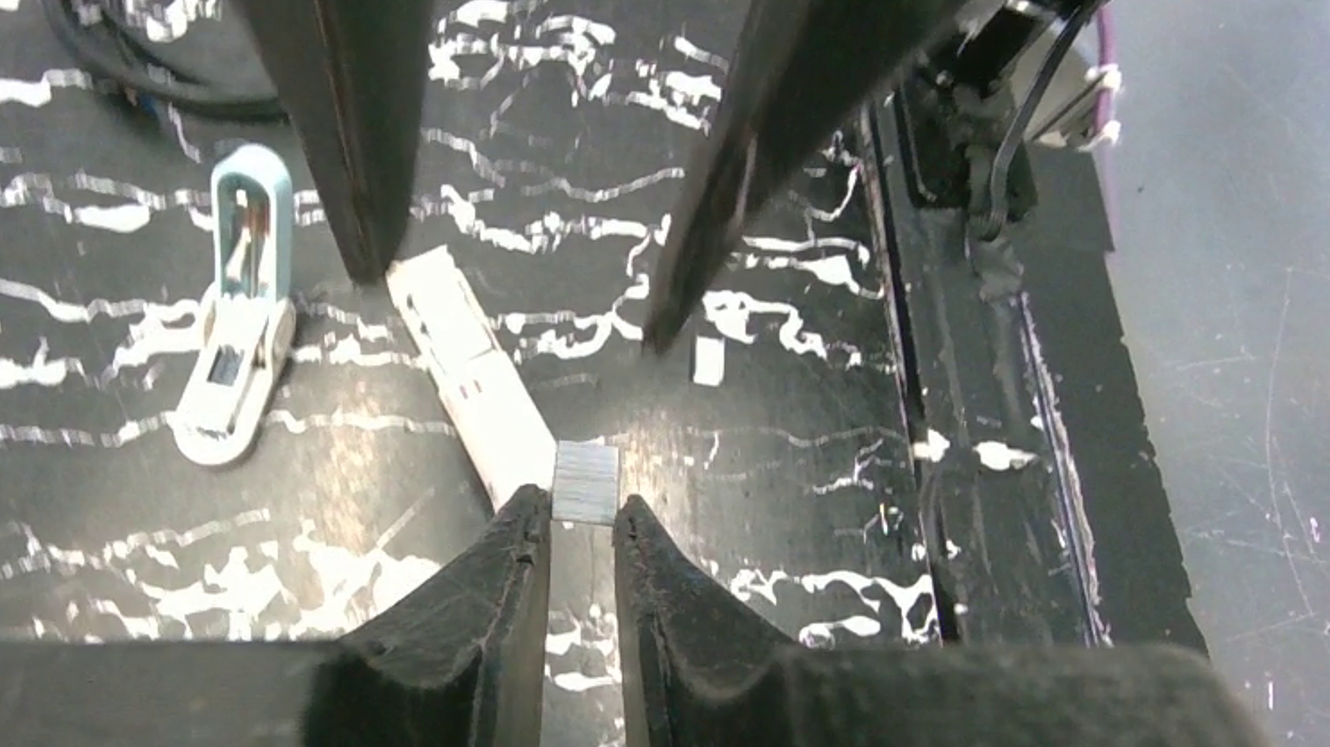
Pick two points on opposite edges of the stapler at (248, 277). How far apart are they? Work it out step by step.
Real size ≈ 11.4 cm
Edge pixels: (218, 464), (270, 149)
Size in pixels = √((270 − 218)² + (464 − 149)²) = 319 px
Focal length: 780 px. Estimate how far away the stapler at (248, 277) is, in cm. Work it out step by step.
Distance = focal length × real size / size in pixels = 780 × 11.4 / 319 = 27.9 cm
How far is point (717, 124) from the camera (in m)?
0.098
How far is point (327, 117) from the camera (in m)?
0.100
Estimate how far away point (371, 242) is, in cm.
12.1
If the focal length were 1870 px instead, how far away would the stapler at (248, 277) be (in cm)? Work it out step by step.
Distance = focal length × real size / size in pixels = 1870 × 11.4 / 319 = 66.8 cm
